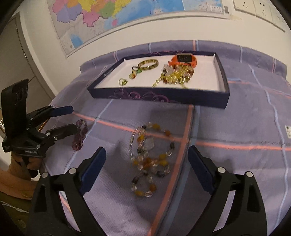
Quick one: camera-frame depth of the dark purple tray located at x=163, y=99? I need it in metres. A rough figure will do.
That's 0.18 m.
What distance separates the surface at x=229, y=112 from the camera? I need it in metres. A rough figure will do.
I'd say 0.13 m.
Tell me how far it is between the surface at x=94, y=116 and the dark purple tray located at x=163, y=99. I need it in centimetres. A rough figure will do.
My estimate is 14 cm.
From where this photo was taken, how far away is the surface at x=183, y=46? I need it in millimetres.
It's roughly 310 mm from the lens.
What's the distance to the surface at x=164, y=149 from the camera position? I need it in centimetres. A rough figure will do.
It's roughly 13 cm from the lens.
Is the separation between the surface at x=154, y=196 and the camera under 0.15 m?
yes
